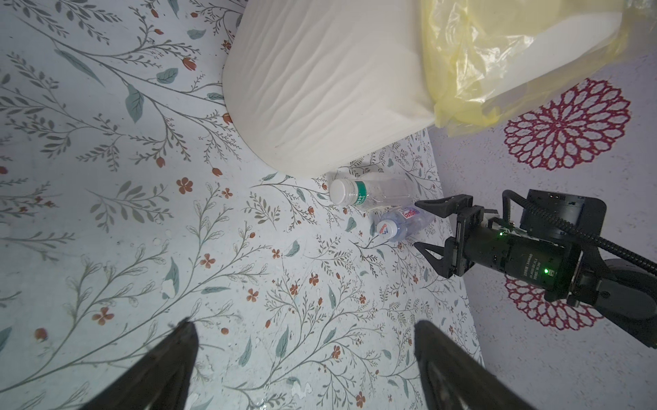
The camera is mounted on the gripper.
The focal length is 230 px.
### What is the projected distance from the fingertips to the green label at (361, 192) along the approach direction (inches)?
10.9in

### In this picture, the green label at (361, 192) is left of the gripper or right?
right

### Find the left/right offset of the red-lettered label at (410, 213) relative to the tips of the gripper. Measure in inches.
right by 7.7in

### What advance is still needed to bring the fingertips level with the red-lettered label at (410, 213) (inches)?
12.4in

